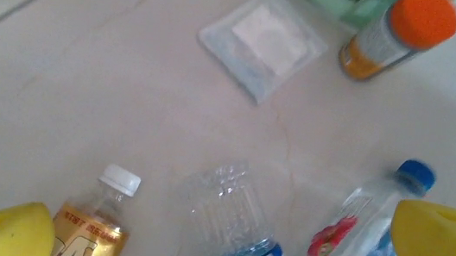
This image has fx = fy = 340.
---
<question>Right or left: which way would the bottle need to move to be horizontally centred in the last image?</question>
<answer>Right.</answer>
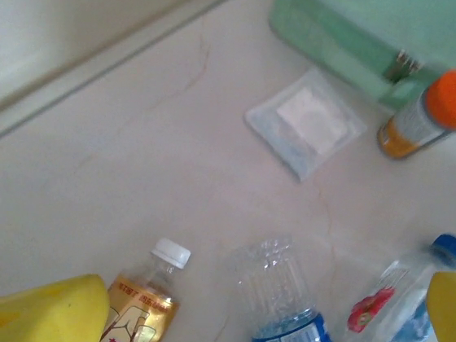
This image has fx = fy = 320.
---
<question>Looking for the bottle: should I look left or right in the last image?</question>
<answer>Left.</answer>
